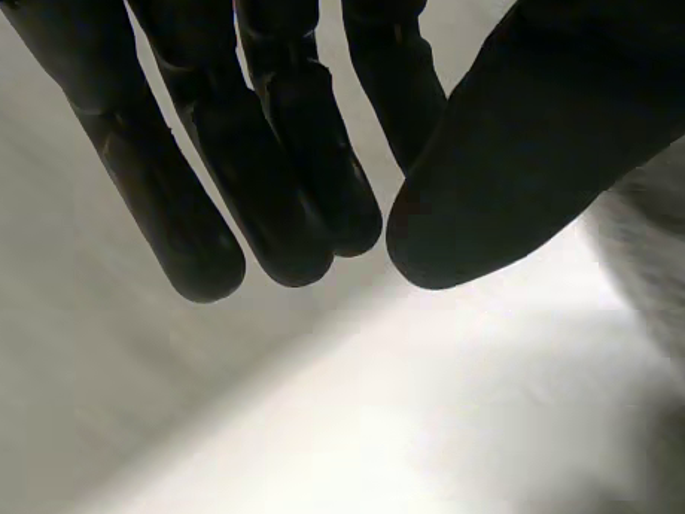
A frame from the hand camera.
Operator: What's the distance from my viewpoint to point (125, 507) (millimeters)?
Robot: 521mm
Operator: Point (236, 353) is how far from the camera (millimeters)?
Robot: 666mm
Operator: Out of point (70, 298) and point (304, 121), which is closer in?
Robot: Point (304, 121)
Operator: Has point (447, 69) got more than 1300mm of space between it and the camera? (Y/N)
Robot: N
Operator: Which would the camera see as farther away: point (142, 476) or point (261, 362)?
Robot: Point (261, 362)
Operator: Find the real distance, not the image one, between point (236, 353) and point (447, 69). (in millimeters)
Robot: 513mm
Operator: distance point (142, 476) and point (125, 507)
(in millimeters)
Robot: 44mm
